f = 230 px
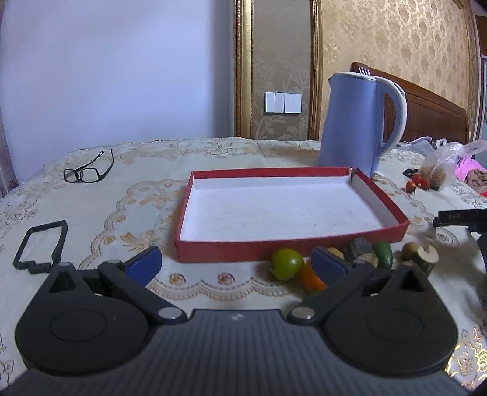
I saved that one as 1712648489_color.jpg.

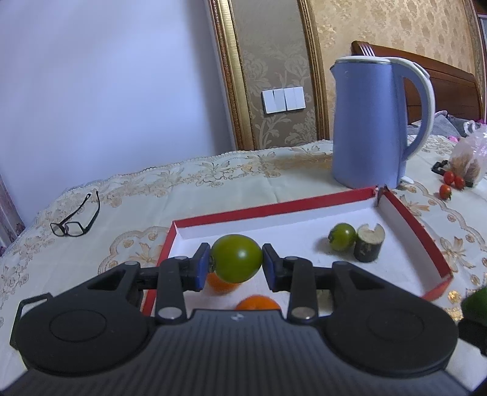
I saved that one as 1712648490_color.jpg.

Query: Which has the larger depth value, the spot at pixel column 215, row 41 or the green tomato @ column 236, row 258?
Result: the spot at pixel column 215, row 41
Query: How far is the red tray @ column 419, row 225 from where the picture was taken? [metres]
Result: 0.207 metres
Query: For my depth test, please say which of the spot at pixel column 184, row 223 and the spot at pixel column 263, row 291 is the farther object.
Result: the spot at pixel column 184, row 223
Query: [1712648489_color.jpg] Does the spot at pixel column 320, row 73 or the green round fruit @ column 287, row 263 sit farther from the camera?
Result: the spot at pixel column 320, row 73
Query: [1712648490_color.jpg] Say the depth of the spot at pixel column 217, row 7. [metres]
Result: 0.595 metres
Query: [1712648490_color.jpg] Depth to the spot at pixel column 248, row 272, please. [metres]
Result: 0.129 metres
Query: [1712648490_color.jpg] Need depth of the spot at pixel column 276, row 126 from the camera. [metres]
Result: 0.852 metres
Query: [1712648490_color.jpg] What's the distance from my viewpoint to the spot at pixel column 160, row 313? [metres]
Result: 0.060 metres
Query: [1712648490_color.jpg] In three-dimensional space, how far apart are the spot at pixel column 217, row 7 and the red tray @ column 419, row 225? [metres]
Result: 0.841 metres
